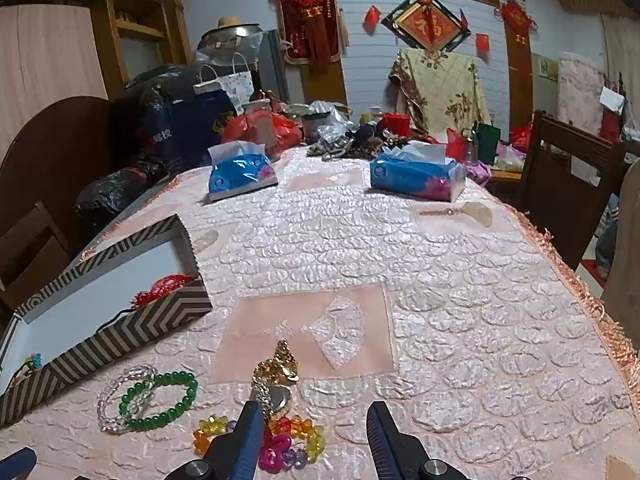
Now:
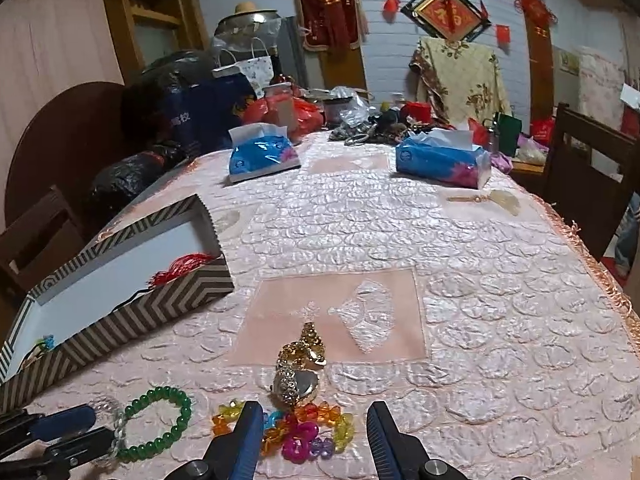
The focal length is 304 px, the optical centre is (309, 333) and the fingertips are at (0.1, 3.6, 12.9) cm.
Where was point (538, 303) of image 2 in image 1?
[507, 312]
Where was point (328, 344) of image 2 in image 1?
[300, 361]
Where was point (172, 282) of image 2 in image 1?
[153, 303]
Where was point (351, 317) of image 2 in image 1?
[322, 334]
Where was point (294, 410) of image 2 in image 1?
[268, 424]
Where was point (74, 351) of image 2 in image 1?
[61, 370]
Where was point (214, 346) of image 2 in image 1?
[194, 365]
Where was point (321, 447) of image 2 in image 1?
[294, 457]
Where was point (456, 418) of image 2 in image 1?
[423, 427]
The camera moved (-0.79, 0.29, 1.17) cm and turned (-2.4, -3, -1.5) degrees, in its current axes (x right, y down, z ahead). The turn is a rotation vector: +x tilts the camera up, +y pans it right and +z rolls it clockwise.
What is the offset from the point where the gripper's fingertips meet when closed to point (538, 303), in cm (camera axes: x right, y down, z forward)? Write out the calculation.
Match in image 1: (507, 312)
Lens distortion: too large to triangulate
Depth by eye ≈ 19.3 cm
Right of the camera ≈ 18.5 cm
Down from the camera ≈ -2.4 cm
Offset = (right, down, depth) - fingertips = (18.5, -2.4, 19.3) - (0.1, 3.6, 12.9) = (18.4, -6.0, 6.4) cm
Is that point where the fingertips would close? no
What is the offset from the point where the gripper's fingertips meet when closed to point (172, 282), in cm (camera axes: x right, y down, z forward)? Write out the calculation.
Match in image 1: (153, 303)
Lens distortion: too large to triangulate
Depth by eye ≈ 22.9 cm
Right of the camera ≈ -11.3 cm
Down from the camera ≈ -4.2 cm
Offset = (right, down, depth) - fingertips = (-11.3, -4.2, 22.9) - (0.1, 3.6, 12.9) = (-11.4, -7.8, 10.0) cm
Is that point where the fingertips would close? no
